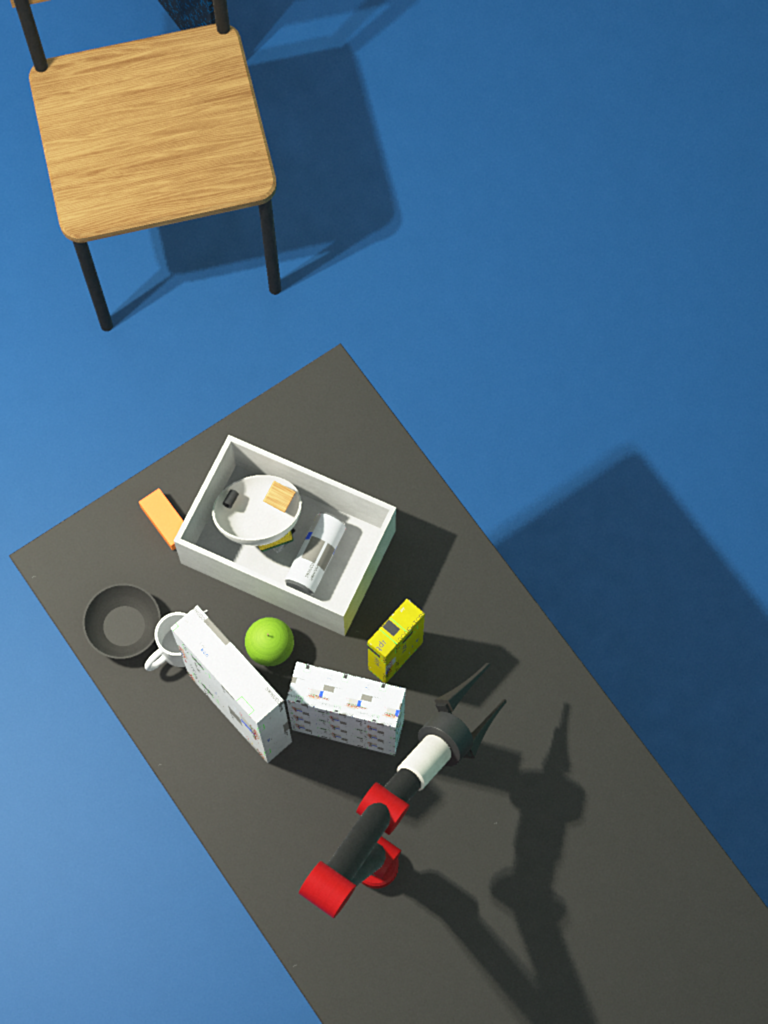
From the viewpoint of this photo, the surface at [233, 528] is three hundred sixteen centimetres away.
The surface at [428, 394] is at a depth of four hundred twenty centimetres.
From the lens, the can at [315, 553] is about three hundred fifteen centimetres away.
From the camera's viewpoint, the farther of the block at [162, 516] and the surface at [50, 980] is the surface at [50, 980].
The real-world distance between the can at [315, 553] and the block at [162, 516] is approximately twenty-seven centimetres.
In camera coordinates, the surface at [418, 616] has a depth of three hundred centimetres.
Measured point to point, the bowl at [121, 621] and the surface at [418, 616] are fifty-one centimetres apart.
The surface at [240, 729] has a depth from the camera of three hundred seven centimetres.
